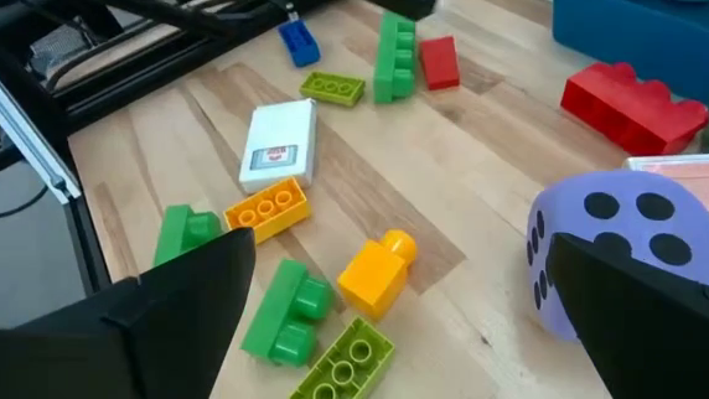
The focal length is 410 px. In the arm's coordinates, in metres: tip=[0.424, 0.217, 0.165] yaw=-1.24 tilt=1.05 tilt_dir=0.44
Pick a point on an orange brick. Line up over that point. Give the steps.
Orange brick: pixel (376, 268)
Spot straight below the gripper: (440, 388)
Gap right in the picture ≈ -0.034 m
Gap up in the picture ≈ 0.068 m
Picture right, in the arm's axes = (cos(yaw), sin(yaw)) = (cos(-1.24), sin(-1.24)) = (0.325, -0.946)
Picture up, in the arm's axes = (-sin(yaw), cos(yaw)) = (0.946, 0.325)
Move = gap right × picture right + gap up × picture up = -0.034 × (0.325, -0.946) + 0.068 × (0.946, 0.325) = (0.053, 0.054) m
Goal = tip + move = (0.424, 0.217) + (0.053, 0.054) = (0.477, 0.271) m
Distance to move = √(0.053² + 0.054²) = 0.076 m
Lined up already (within 0.02 m)? 0.076 ≥ 0.02, so no
